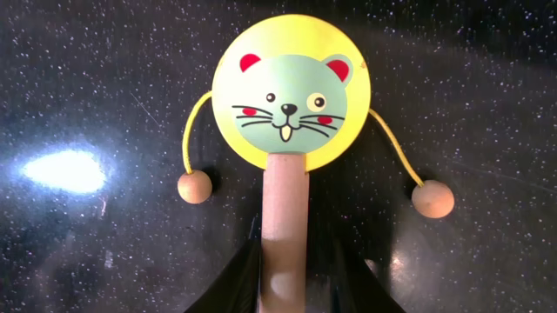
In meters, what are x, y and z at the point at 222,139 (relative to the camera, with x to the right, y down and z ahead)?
(-0.019, -0.007, 0.100)

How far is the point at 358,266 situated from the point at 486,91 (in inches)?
2.62

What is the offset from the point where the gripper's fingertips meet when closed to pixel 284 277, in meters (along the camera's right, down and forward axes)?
(0.002, 0.003, -0.019)

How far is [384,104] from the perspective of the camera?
91 mm

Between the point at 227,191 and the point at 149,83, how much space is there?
4.8 cm

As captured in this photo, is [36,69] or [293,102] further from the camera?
[36,69]

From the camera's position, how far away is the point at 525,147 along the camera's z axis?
8.8 centimetres

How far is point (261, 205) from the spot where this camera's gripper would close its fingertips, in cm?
1.5

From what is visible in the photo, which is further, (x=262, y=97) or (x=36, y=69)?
(x=36, y=69)

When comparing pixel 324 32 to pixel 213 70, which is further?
pixel 213 70

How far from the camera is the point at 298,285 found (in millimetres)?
82

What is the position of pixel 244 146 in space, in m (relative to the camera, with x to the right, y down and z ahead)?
(-0.010, -0.004, 0.085)

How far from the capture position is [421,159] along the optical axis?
92 mm

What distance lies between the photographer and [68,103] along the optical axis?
0.108m

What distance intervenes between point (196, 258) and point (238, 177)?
0.036 meters

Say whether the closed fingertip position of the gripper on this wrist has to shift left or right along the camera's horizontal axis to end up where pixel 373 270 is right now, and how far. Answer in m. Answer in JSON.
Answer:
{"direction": "right", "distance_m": 0.033}

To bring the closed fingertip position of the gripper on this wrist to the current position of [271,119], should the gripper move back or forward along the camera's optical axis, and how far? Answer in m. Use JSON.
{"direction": "back", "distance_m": 0.018}

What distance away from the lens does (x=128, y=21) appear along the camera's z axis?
0.330 ft

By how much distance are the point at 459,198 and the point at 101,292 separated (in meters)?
0.140

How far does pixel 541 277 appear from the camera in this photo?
0.092m

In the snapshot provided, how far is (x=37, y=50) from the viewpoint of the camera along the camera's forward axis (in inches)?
4.21

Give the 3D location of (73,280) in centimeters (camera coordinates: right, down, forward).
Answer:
(-8.4, 5.0, 11.7)

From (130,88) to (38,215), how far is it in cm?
6.7

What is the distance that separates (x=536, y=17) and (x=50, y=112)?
0.167 m

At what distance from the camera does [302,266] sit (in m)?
0.083
